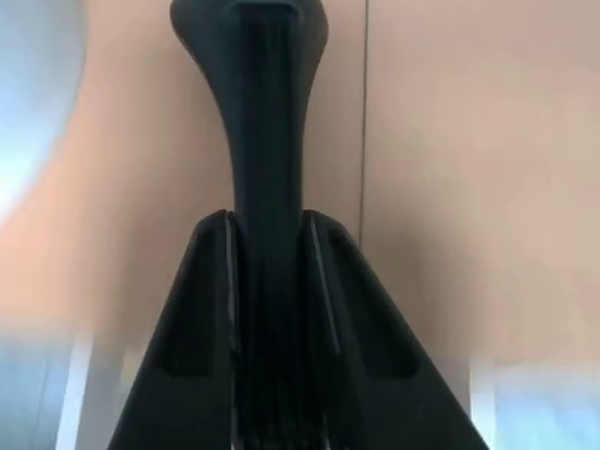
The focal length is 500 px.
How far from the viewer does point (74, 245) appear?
0.513 ft

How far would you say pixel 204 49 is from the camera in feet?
0.499

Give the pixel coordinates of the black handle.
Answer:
(250, 57)

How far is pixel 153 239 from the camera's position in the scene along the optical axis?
156mm

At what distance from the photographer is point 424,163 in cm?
16.3

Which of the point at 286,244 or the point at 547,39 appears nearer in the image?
the point at 286,244

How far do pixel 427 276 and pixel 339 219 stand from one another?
31mm

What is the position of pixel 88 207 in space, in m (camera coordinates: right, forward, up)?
(-0.071, 0.160, 0.006)

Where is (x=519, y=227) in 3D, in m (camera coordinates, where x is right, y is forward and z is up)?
(0.064, 0.156, -0.001)

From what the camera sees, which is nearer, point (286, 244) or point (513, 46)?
point (286, 244)

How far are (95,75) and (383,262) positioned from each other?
12.0cm

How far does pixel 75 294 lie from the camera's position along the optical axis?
0.505ft

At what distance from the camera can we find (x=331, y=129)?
0.168 meters

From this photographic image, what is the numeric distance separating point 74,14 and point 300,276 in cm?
13.4

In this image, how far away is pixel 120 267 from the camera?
0.506ft

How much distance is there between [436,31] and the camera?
17.5cm

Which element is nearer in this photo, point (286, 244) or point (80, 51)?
point (286, 244)

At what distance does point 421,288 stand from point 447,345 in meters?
0.019
